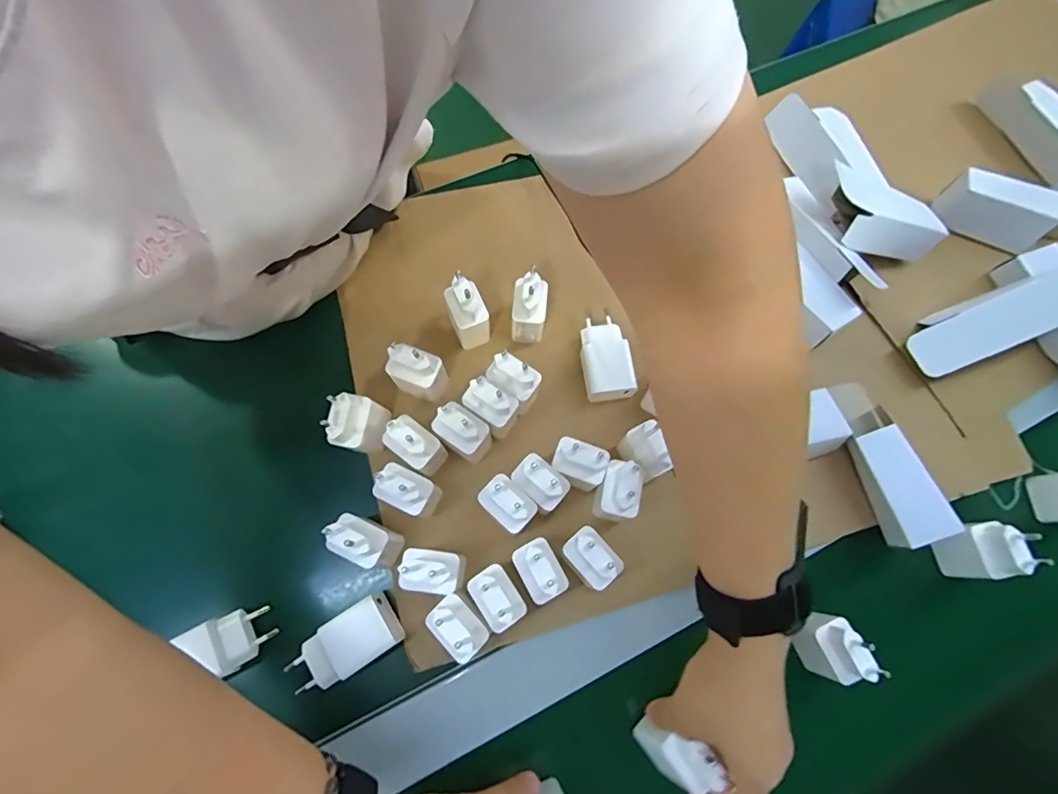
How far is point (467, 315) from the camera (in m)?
0.399
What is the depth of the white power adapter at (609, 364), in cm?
43.1
